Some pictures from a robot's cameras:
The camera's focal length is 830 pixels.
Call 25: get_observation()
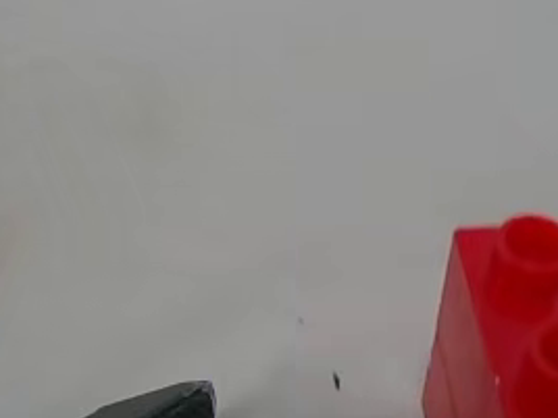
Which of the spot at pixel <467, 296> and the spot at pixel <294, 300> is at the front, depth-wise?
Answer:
spot at pixel <467, 296>
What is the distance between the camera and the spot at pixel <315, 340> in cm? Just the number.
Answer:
12.3
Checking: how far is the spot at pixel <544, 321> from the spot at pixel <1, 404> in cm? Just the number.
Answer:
7.9
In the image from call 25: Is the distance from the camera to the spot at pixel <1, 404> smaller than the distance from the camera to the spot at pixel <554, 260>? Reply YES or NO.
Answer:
NO
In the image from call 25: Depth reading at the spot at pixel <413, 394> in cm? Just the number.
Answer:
11.5
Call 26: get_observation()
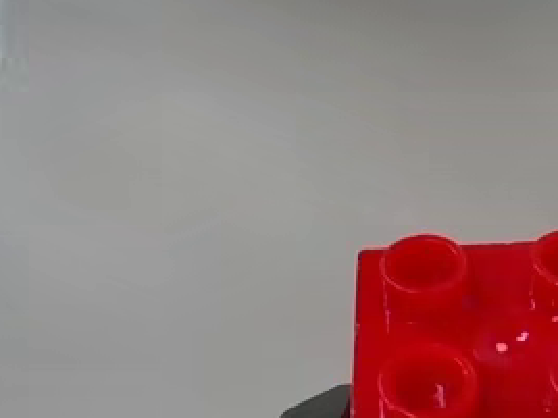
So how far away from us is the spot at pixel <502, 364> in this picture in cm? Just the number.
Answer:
7.5
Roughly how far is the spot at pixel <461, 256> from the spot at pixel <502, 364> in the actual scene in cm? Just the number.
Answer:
1.2
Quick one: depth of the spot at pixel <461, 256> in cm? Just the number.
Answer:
8.1
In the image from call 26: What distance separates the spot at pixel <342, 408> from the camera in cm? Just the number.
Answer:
8.0
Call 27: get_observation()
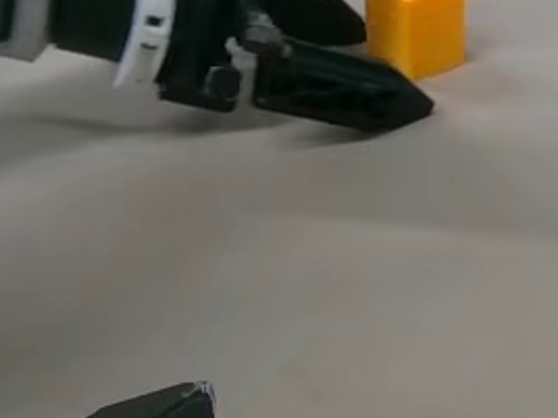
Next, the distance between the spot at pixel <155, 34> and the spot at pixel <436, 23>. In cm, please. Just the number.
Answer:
11.8
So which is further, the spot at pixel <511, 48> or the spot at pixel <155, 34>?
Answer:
spot at pixel <511, 48>
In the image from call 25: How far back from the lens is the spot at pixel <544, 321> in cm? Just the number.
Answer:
7.5
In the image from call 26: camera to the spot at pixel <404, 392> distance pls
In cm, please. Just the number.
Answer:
7.3
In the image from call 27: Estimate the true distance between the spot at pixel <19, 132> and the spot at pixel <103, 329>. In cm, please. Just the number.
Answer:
12.4
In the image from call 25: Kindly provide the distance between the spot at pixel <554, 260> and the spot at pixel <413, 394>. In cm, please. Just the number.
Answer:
3.8
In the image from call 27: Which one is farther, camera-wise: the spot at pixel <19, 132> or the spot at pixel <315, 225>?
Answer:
spot at pixel <19, 132>
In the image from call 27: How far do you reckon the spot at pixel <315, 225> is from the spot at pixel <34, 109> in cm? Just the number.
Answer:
14.3
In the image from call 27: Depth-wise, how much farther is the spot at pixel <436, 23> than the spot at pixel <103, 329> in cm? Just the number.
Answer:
9.4
